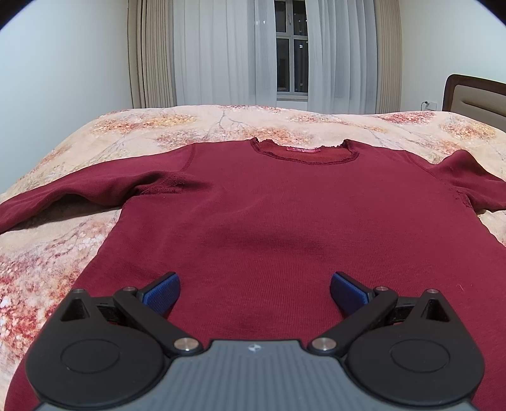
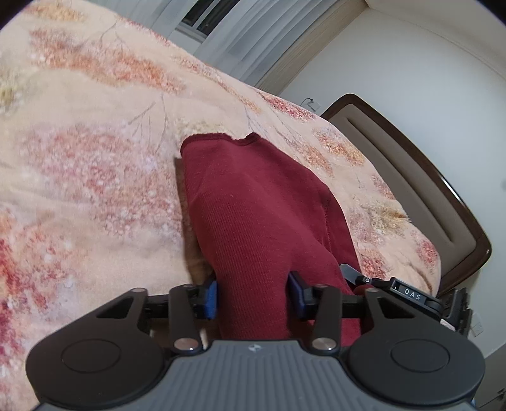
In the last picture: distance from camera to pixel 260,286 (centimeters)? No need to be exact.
13 cm
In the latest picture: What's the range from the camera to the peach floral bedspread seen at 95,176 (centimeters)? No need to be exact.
14 cm
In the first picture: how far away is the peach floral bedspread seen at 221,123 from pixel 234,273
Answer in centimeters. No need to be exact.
46 cm
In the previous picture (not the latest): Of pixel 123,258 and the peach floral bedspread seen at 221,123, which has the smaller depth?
pixel 123,258
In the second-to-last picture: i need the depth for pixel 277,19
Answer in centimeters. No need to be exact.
239 cm
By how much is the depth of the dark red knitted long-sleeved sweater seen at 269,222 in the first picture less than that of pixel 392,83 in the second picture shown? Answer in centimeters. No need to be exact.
148 cm
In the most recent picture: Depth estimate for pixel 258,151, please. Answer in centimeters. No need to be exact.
24 cm
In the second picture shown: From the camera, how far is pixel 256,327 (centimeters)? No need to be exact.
11 cm
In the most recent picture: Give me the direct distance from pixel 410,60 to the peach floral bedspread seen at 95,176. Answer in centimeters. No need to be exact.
259 cm
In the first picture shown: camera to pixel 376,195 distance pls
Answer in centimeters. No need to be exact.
22 cm
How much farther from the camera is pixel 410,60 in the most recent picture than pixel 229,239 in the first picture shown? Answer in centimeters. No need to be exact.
134 cm
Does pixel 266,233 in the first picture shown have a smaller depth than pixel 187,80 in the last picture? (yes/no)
yes
